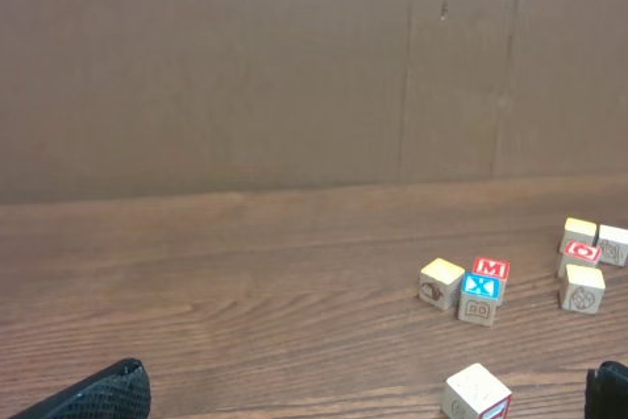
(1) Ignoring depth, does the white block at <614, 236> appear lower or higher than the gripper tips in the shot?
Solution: Higher.
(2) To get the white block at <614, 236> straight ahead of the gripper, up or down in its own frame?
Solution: Down.
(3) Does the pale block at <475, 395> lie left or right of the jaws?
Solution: Right.
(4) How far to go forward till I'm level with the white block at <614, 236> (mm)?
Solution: ~327 millimeters.
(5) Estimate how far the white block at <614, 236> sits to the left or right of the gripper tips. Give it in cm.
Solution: Right 26.0 centimeters.
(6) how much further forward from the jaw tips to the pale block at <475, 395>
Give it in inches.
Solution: ~4.9 inches.
